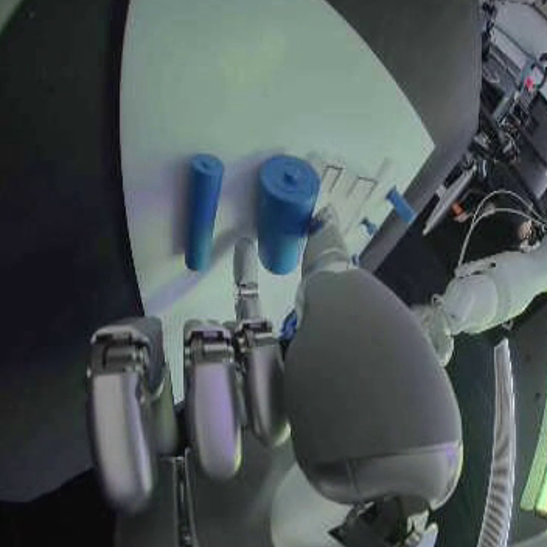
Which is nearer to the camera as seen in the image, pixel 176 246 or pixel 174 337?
pixel 176 246

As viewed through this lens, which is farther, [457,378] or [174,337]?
[457,378]

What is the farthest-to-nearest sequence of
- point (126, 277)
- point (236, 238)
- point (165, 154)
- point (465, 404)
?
point (465, 404), point (236, 238), point (126, 277), point (165, 154)

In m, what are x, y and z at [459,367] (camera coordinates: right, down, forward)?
(1.610, 0.626, 1.285)

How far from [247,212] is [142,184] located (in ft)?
0.22

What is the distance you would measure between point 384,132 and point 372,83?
5.7cm

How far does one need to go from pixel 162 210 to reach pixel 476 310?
0.46 meters

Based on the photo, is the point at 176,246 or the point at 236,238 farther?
the point at 236,238

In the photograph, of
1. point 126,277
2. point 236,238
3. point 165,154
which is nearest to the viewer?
point 165,154

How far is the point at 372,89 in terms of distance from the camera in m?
0.12

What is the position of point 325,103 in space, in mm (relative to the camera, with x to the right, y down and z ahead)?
(29, -83, 109)

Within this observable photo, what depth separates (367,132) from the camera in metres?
0.15

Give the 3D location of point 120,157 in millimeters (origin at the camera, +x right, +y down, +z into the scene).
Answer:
(-62, -38, 68)

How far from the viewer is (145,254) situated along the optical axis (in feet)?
0.34

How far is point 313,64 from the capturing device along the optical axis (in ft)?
0.29

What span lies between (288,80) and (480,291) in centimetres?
42.8

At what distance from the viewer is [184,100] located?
7.0 centimetres

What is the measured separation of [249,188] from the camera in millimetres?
122

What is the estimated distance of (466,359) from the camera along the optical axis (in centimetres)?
136.5

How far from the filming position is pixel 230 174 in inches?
4.25

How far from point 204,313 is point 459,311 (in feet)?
1.35

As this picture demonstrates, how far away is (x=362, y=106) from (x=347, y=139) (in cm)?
2.3

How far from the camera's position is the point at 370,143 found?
16.1 cm
